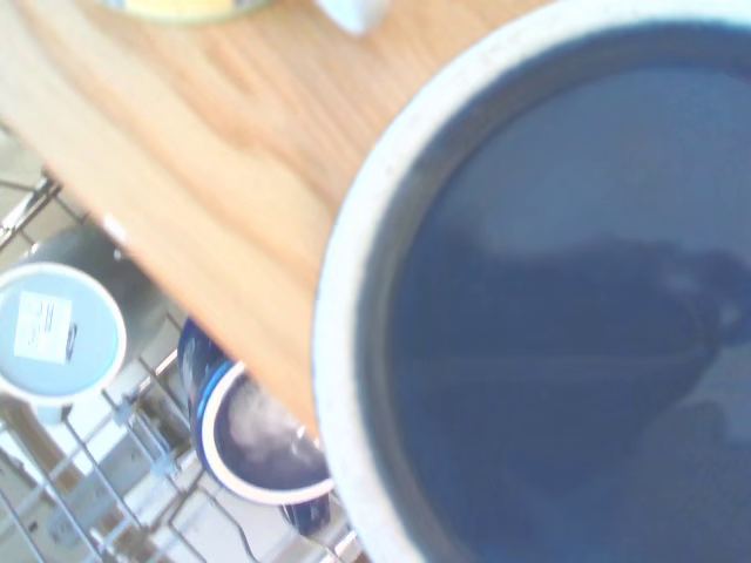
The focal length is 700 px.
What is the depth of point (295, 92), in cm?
17.7
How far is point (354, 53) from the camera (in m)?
0.177
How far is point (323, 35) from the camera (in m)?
0.177
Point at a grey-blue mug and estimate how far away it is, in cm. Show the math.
Pixel: (59, 334)
Edges: (11, 267), (114, 375)
Apparent size = sqrt((114 - 11)^2 + (375 - 267)^2) = 149 px
Actual size ≈ 7.5 cm
Depth = focal length * actual size / apparent size = 700 * 7.5 / 149 = 35.2 cm
